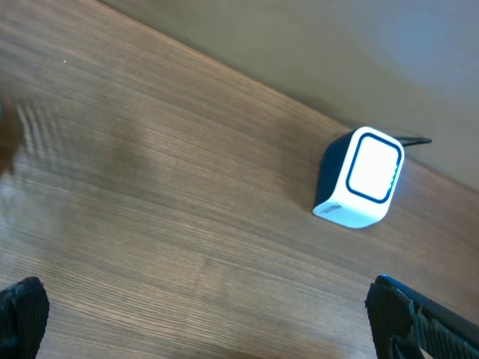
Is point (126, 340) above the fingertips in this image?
No.
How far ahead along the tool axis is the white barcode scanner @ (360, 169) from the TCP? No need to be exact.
~13 in.
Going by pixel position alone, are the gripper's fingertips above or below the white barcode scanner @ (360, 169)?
Below.
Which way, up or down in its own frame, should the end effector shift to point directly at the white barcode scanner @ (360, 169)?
Down.
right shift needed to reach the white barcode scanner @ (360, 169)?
Yes.
